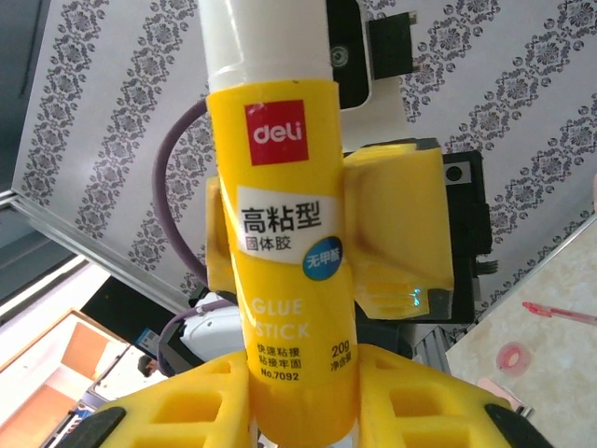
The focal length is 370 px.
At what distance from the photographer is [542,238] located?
66.0cm

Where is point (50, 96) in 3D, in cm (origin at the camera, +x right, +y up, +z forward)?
(-47.7, 25.3, 69.8)

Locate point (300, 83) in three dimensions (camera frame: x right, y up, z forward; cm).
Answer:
(0.0, 2.6, 6.6)

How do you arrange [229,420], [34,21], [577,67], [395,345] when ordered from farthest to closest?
1. [34,21]
2. [577,67]
3. [395,345]
4. [229,420]

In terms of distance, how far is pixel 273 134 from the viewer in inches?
2.59

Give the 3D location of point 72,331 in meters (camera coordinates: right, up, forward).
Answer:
(-2.658, -1.219, 4.264)

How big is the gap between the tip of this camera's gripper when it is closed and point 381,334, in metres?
0.158

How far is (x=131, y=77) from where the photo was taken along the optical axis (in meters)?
0.659

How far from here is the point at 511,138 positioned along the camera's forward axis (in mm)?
606

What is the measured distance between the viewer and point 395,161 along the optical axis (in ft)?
0.261

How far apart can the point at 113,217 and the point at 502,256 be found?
790 mm

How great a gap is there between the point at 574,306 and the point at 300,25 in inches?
23.60

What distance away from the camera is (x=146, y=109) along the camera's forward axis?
677 millimetres

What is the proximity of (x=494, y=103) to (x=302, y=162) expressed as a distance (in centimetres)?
64.0

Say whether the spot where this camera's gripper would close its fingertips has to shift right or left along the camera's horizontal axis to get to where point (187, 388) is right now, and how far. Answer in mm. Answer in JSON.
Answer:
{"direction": "left", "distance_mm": 22}

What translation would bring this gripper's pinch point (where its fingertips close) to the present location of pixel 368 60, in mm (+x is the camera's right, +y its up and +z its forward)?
(27, 101, 50)

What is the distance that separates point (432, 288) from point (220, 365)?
2.02 inches

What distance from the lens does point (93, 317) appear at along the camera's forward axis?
2.935ft

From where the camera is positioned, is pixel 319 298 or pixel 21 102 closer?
pixel 319 298

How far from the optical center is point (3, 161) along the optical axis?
3206 millimetres

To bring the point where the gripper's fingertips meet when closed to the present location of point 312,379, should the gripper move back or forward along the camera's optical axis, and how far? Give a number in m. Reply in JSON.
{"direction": "back", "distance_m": 0.021}

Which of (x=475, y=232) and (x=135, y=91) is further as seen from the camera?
(x=135, y=91)

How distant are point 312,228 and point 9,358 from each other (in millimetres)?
4545

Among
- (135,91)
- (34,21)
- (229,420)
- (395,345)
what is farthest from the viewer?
(34,21)

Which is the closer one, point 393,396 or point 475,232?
point 393,396

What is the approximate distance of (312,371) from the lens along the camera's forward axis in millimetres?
72

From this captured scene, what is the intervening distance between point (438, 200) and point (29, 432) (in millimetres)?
4860
